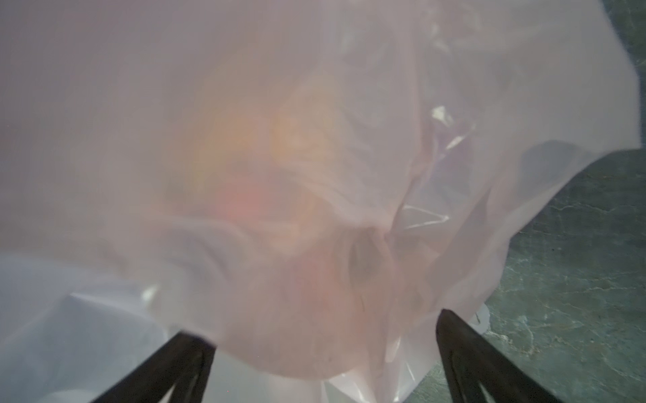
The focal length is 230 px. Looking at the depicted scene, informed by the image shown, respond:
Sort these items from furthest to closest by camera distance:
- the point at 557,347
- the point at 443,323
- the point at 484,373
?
the point at 557,347
the point at 443,323
the point at 484,373

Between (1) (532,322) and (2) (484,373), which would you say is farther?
(1) (532,322)

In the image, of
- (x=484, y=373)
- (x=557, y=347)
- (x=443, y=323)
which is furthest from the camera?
(x=557, y=347)

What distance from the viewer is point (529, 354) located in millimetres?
172

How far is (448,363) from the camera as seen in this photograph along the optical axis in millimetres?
84

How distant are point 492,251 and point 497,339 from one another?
0.064 meters

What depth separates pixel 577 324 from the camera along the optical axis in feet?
0.543

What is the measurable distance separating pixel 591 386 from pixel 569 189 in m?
0.133

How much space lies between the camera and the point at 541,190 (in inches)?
6.90

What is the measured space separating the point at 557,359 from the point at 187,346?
0.805 feet

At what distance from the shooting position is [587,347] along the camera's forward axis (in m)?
0.164

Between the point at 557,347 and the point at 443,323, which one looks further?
the point at 557,347

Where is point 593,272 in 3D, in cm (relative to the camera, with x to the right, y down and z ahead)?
(19.4, 5.3, 16.4)

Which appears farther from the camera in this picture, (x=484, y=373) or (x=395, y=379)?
(x=395, y=379)

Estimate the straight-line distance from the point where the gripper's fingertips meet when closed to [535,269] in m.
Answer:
0.179

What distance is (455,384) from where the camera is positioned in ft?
0.265

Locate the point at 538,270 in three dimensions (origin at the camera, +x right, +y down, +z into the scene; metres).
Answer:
(0.162, 0.055, 0.173)

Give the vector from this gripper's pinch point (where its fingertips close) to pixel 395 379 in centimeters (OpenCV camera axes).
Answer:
(5.9, 9.8, 9.9)

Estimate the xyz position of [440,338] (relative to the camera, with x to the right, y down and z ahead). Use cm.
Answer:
(4.5, 5.3, 8.9)

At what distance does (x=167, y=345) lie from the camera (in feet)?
0.254

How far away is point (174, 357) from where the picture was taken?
7.7 centimetres

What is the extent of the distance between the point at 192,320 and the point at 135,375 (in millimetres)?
169

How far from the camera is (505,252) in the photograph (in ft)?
0.586

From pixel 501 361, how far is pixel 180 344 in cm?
10.3

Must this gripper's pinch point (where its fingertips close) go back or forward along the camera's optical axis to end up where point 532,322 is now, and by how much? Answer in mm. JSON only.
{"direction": "forward", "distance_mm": 78}
